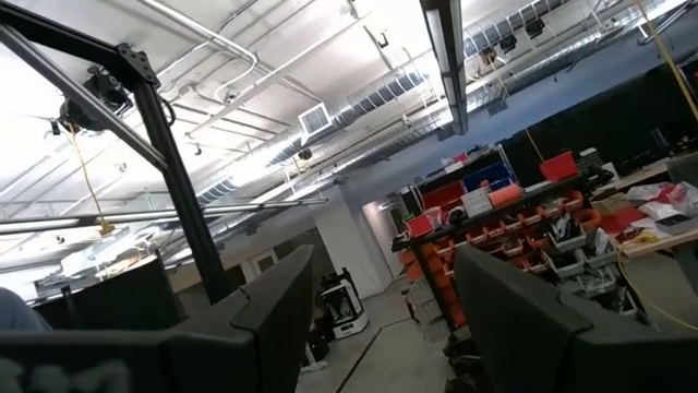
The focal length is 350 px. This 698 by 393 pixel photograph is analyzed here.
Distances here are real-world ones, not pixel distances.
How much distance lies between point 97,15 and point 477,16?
10.189 feet

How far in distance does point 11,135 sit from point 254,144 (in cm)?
225.4

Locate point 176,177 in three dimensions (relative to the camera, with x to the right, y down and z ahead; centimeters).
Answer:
(-32.0, -3.9, 64.1)

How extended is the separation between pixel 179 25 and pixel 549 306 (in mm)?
2807

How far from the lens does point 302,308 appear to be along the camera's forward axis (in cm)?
8.5

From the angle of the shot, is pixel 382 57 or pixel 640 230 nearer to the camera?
pixel 640 230

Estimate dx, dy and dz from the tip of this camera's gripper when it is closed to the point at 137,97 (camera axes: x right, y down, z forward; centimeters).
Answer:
(-41.2, -20.9, 54.8)

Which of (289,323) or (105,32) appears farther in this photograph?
(105,32)

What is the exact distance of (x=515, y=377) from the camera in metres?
0.073

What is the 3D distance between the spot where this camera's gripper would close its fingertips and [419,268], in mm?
2445

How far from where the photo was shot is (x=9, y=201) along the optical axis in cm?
326.9

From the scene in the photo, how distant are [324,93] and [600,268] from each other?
3.049 m

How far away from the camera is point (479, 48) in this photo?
357.9cm

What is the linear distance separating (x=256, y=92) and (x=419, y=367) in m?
2.850

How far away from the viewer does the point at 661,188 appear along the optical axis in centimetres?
199.7

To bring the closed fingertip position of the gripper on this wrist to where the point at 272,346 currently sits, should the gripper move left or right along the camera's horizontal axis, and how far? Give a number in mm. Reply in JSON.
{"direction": "left", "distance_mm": 25}

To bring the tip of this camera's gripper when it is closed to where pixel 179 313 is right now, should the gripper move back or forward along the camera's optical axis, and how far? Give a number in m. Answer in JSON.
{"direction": "forward", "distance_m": 1.688}

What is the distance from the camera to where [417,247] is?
237.5 centimetres

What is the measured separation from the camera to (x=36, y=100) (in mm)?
2357

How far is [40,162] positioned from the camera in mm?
2922

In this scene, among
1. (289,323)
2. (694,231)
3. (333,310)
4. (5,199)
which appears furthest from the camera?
(333,310)

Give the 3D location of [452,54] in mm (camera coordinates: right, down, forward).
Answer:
(695, -990, 2392)

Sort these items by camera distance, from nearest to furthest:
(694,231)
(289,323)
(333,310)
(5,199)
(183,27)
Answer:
(289,323)
(694,231)
(183,27)
(5,199)
(333,310)

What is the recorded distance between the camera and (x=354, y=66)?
3.586 metres

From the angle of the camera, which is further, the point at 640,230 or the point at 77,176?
the point at 77,176

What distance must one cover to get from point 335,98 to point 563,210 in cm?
283.9

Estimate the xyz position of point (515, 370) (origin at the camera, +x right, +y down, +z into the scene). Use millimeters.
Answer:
(35, 36, 73)
